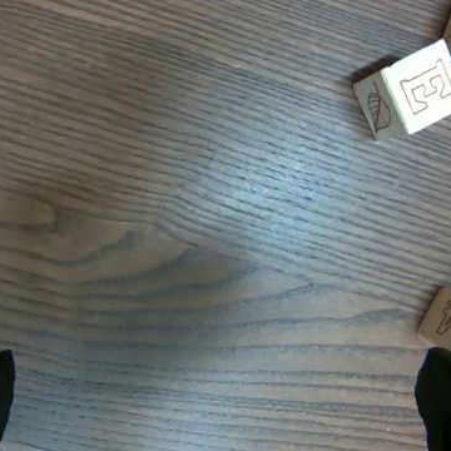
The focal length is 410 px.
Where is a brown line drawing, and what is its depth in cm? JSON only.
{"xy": [377, 105], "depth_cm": 18.6}
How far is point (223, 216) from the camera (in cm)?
20.1
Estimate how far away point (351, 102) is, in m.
0.201
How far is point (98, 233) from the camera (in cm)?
19.8
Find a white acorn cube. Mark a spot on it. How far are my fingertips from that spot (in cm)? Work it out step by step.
Where the fingertips would meet: pixel (195, 370), depth ≈ 9.5 cm
White acorn cube: pixel (411, 94), depth ≈ 17.2 cm
Forward = object depth - fingertip depth = 17.2 - 9.5 = 7.7 cm
Right of the fingertips ≈ 9.1 cm
Down from the fingertips ≈ -9.0 cm
Straight-line distance = √(forward² + right² + down²) = √(7.7² + 9.1² + (-9.0)²) = 14.9 cm
